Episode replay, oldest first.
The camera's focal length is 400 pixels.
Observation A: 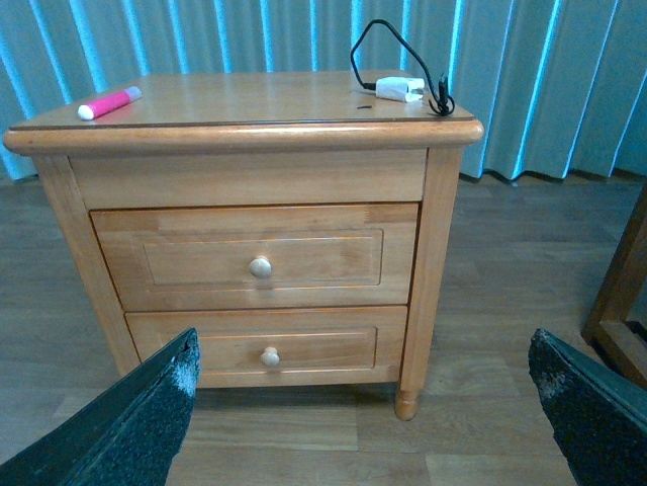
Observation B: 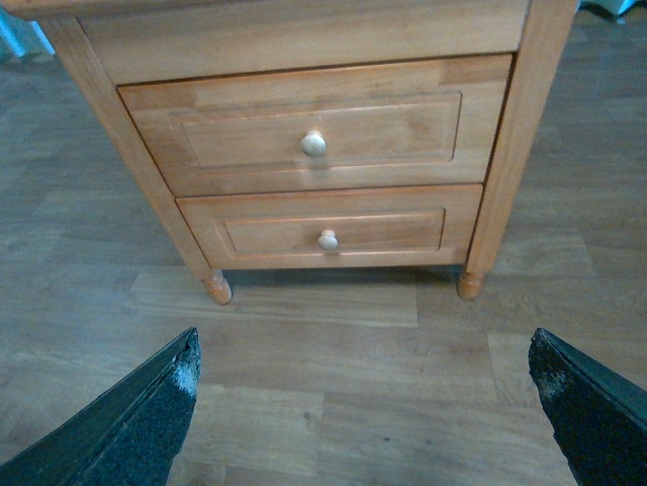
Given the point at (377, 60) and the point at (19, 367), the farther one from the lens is the point at (19, 367).
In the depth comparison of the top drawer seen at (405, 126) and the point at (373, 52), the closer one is the point at (373, 52).
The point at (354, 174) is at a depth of 45.5 cm.
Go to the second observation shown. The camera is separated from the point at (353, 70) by 36.2 cm.
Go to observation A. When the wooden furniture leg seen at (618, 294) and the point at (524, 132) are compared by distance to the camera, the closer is the wooden furniture leg seen at (618, 294).
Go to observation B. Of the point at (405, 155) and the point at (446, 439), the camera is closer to the point at (405, 155).
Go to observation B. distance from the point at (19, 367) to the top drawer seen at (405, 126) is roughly 73.3 cm
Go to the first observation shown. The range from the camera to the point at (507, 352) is 79.9 cm.
